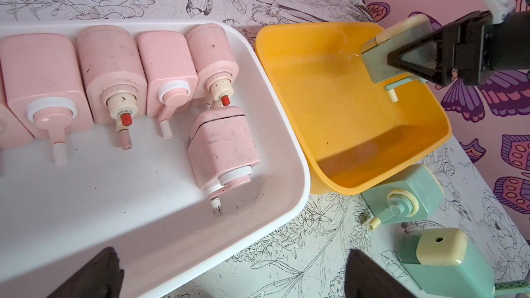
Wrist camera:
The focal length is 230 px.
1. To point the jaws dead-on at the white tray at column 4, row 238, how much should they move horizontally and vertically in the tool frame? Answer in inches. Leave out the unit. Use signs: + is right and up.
[-7.8, -3.2]
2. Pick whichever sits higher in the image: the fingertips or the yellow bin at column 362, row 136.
the yellow bin at column 362, row 136
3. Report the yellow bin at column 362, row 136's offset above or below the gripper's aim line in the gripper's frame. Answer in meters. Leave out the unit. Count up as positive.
-0.110
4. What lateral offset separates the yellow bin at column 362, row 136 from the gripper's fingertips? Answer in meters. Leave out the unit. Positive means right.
0.233
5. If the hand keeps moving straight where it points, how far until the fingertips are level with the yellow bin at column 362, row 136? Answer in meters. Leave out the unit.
0.304
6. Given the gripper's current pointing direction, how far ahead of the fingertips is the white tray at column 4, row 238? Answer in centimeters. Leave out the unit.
7.8
